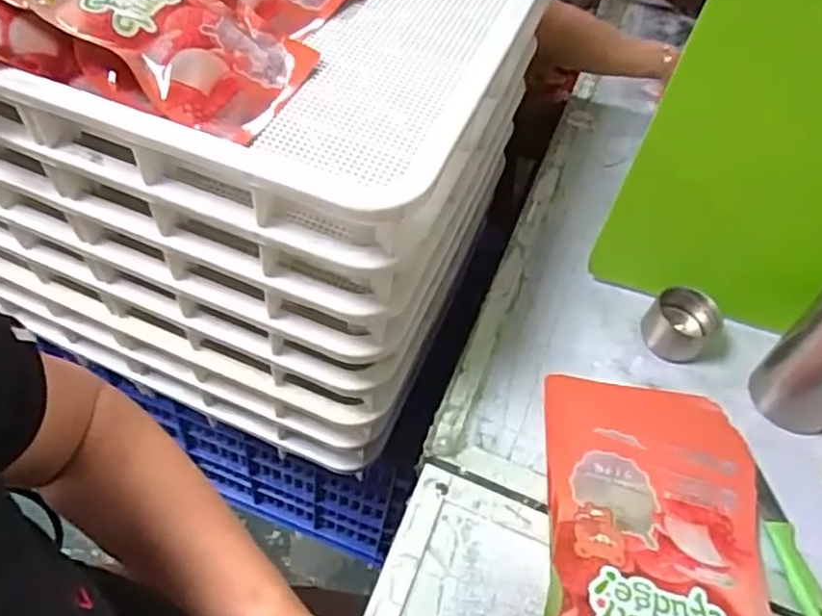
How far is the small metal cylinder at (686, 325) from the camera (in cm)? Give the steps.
Opposite edges: (639, 325), (722, 325)
Real span ≈ 8.3 cm
Span in the image = 722 − 639 = 83 px
Focal length ≈ 670 px
Distance from the camera = focal length × real span / span in the image = 670 × 8.3 / 83 = 67.0 cm
